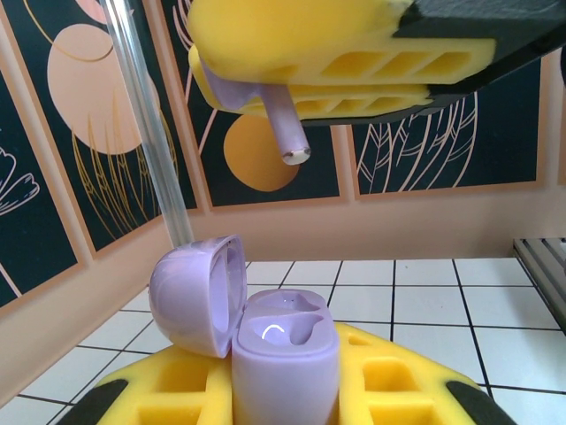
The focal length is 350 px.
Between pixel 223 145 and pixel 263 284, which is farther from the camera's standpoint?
pixel 223 145

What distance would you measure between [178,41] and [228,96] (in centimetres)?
76.0

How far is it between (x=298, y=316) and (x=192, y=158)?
78.6 cm

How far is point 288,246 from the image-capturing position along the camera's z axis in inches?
31.82

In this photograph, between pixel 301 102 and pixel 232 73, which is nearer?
pixel 232 73

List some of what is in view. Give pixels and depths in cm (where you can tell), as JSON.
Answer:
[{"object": "clear corner post", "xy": [151, 134]}, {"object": "lilac earbud", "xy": [284, 128], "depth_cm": 7.2}, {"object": "lilac charging case", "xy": [283, 353], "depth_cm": 5.8}]

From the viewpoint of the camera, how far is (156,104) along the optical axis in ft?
2.59

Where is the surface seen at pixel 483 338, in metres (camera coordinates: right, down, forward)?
(0.252, 0.155, 0.432)

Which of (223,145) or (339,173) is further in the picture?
(223,145)

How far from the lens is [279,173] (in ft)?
2.49

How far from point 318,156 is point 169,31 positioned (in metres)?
0.41

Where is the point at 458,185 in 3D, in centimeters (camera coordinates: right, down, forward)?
(33.2, -5.4, 65.1)

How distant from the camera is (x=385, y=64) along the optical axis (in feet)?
0.24

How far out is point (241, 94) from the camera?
7.4cm

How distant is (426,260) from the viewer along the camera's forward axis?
63.6cm

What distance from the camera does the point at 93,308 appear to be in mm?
649

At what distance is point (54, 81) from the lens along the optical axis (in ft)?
1.99

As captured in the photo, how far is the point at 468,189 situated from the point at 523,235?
0.445 feet
